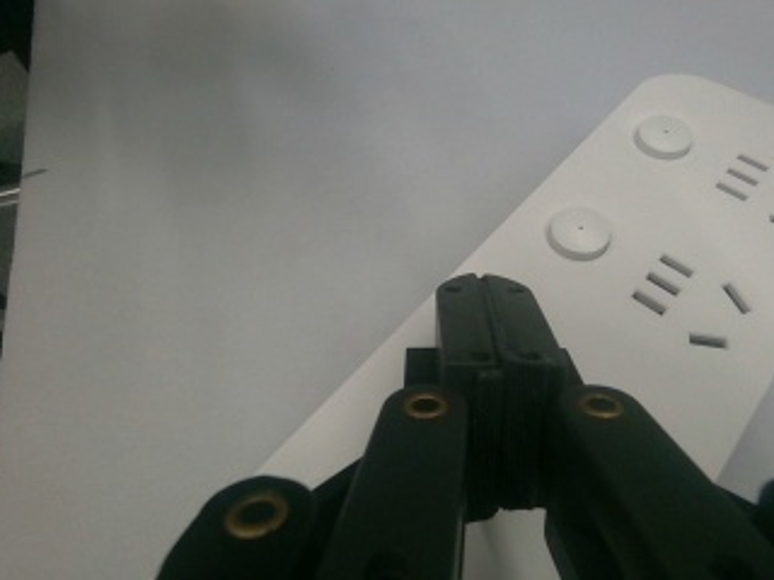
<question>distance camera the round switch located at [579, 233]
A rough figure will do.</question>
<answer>13 centimeters</answer>
